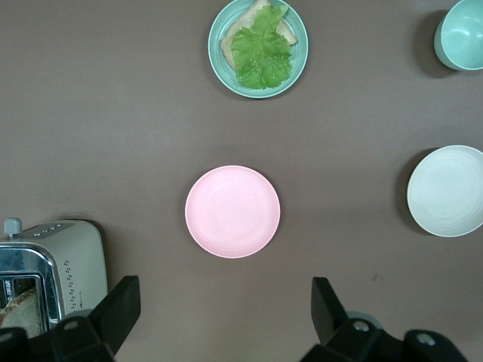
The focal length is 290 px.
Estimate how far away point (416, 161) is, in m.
0.630
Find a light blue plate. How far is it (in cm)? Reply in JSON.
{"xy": [229, 15], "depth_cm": 57.8}
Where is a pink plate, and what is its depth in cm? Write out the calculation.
Pixel: (232, 211)
Opposite edges: (185, 211), (279, 211)
Size in the image = 279 − 185 = 94 px
True size ≈ 19.8 cm
Depth = focal length × true size / size in the image = 290 × 19.8 / 94 = 61.1 cm
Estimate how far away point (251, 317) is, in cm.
66.6
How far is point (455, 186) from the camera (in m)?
0.624
